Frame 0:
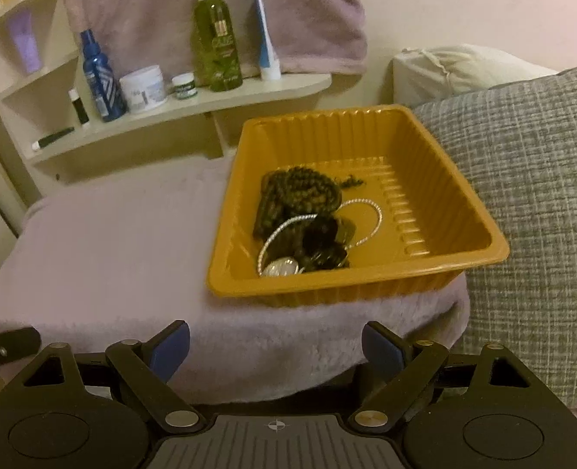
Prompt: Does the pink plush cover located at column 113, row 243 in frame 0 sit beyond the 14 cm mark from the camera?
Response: yes

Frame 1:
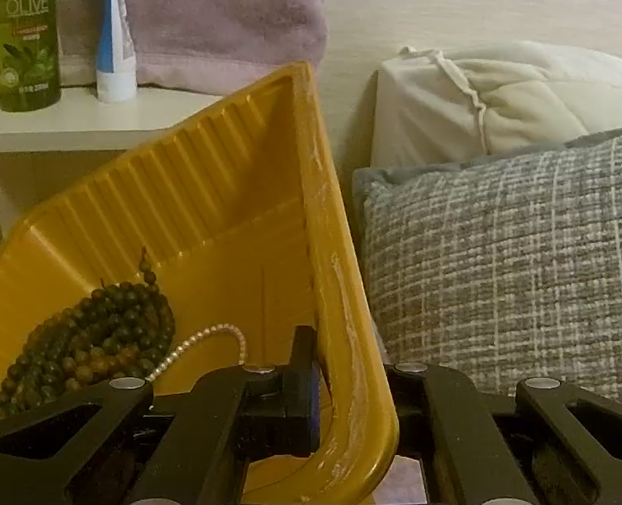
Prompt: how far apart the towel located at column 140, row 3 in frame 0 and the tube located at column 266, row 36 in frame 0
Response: My estimate is 19.3 cm.

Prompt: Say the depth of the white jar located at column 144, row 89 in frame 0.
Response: 37.9 cm, roughly.

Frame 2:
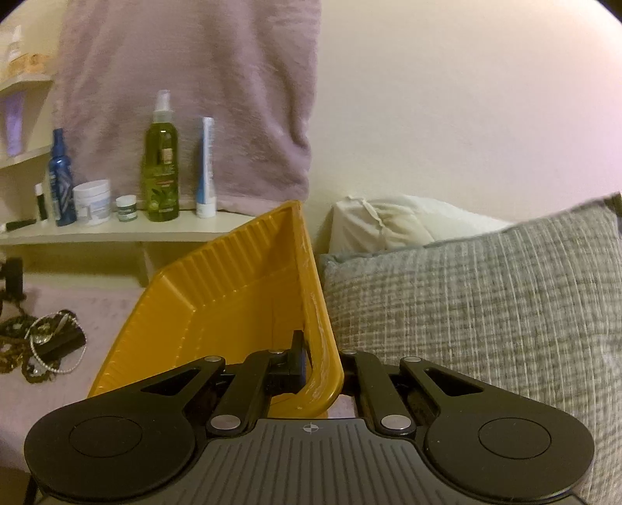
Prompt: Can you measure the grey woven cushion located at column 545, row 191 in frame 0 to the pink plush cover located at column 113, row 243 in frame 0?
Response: It comes to 45.8 cm.

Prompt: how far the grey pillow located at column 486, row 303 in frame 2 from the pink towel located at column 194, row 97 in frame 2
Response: 42.9 cm or so.

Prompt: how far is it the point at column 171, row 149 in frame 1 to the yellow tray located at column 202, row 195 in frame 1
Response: I'd say 3.1 cm.

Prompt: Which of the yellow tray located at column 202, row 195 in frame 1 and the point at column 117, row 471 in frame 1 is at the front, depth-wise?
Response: Pretty sure it's the point at column 117, row 471 in frame 1.

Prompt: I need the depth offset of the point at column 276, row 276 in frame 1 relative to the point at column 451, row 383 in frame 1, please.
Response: Estimated 16.8 cm.

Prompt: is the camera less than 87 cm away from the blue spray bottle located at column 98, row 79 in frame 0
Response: yes

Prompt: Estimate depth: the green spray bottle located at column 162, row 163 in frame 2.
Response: Somewhere near 33.1 cm.

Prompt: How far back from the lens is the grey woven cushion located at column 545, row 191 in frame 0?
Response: Roughly 22.1 cm.

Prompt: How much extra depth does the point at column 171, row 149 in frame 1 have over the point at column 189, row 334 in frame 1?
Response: It's 6.3 cm farther away.

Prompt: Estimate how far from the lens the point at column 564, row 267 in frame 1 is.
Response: Approximately 26.1 cm.

